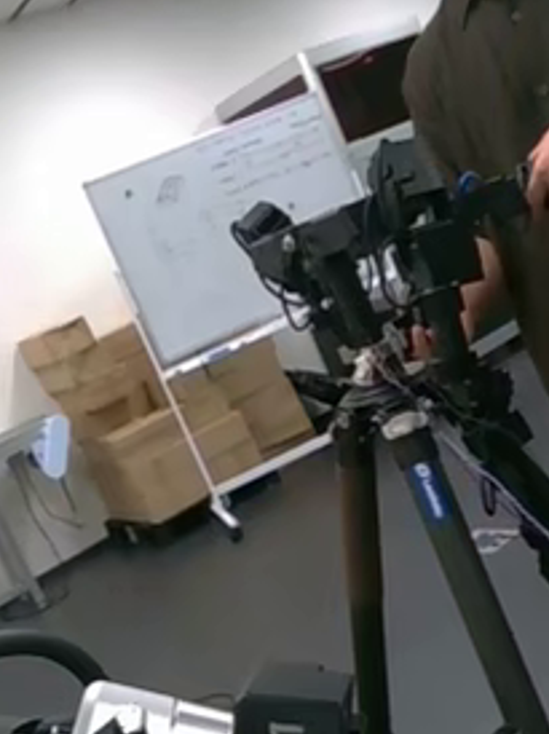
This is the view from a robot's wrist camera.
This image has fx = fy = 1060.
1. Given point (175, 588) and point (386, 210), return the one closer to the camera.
point (386, 210)
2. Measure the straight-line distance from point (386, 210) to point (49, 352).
about 405 centimetres
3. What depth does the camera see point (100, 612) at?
about 426 centimetres
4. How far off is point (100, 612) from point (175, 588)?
about 34 centimetres
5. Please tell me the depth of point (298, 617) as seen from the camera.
about 338 centimetres
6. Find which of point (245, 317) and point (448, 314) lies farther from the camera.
point (245, 317)
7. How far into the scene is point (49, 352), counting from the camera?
about 486 centimetres
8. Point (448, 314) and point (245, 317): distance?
about 367 centimetres
